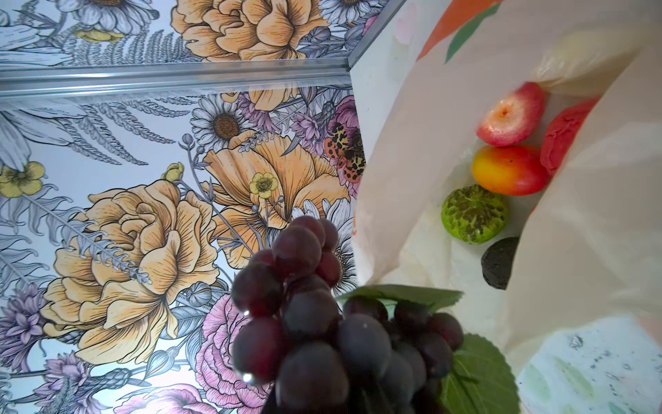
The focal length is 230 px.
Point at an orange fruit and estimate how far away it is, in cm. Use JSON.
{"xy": [508, 170], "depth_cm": 24.4}
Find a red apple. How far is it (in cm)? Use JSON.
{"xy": [510, 115], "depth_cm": 22.9}
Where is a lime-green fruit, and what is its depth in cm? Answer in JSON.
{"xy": [473, 214], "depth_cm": 27.7}
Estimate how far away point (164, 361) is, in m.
0.49
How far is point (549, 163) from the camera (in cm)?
21.0
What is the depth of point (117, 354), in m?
0.47
